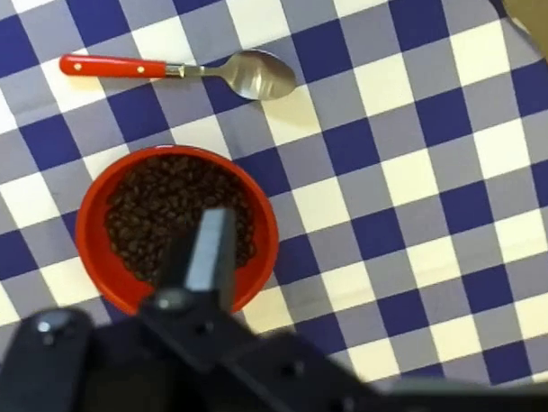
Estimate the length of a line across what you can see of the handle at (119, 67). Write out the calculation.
True size ~ 8.6 cm
Edges: (59, 64), (166, 71)
Apparent size = sqrt((166 - 59)**2 + (71 - 64)**2) = 107 px
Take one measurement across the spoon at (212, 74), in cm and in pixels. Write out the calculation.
True size ~ 18.5 cm
Edges: (66, 74), (293, 74)
Apparent size = 293 - 66 = 227 px
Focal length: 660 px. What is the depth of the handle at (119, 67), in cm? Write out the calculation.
Distance = focal length * true size / apparent size = 660 * 8.6 / 107 = 53.0 cm
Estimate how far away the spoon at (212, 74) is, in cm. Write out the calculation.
Distance = focal length * true size / apparent size = 660 * 18.5 / 227 = 53.8 cm
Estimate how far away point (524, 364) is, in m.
0.645
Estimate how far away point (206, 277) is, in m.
0.124
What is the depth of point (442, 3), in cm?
52.7
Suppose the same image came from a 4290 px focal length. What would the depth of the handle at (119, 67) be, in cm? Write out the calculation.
Distance = focal length * true size / apparent size = 4290 * 8.6 / 107 = 344.8 cm
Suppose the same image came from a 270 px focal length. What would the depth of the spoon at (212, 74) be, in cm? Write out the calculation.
Distance = focal length * true size / apparent size = 270 * 18.5 / 227 = 22.0 cm
